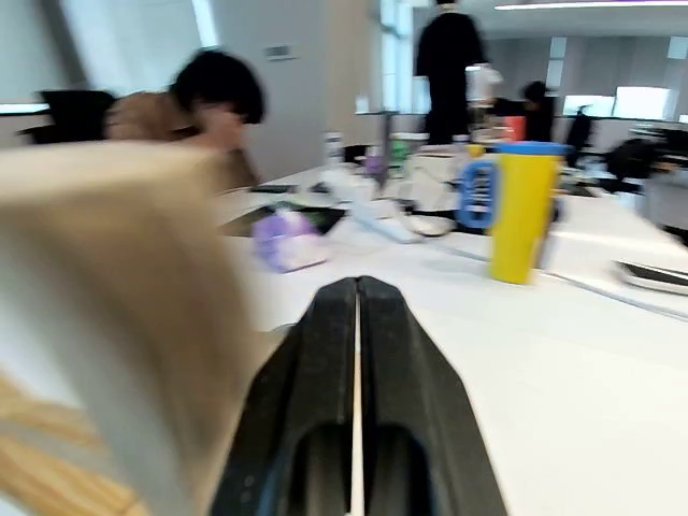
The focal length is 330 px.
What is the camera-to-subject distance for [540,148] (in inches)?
17.73

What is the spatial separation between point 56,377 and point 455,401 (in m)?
0.112

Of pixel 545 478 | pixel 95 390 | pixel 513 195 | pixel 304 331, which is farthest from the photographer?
pixel 513 195

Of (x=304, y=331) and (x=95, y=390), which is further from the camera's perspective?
(x=95, y=390)

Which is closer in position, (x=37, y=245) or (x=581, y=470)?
(x=37, y=245)

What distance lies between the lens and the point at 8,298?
0.271 ft

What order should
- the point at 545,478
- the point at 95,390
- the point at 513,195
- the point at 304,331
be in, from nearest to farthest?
the point at 304,331 → the point at 95,390 → the point at 545,478 → the point at 513,195

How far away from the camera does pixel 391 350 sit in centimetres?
6.4

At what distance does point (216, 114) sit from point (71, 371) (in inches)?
38.84

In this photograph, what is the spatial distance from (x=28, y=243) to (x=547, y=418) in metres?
0.356

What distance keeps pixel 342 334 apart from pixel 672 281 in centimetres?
67.1

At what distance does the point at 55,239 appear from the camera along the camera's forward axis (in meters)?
0.079

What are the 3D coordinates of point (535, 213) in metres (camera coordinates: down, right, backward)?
(-0.087, 0.271, -0.473)

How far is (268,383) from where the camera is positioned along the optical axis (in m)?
0.062

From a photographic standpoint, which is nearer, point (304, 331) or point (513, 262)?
point (304, 331)

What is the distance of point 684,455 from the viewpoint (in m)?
0.254

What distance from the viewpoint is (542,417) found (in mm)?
290

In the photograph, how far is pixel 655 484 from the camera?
0.767 feet

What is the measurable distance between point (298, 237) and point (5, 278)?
0.475 metres

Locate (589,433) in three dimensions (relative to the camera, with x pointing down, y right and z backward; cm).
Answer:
(13.5, 20.3, -27.5)

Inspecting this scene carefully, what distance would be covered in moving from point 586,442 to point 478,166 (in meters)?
0.362

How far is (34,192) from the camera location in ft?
0.254

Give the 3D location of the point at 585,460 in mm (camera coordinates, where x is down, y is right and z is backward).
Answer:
(145, 184, -253)
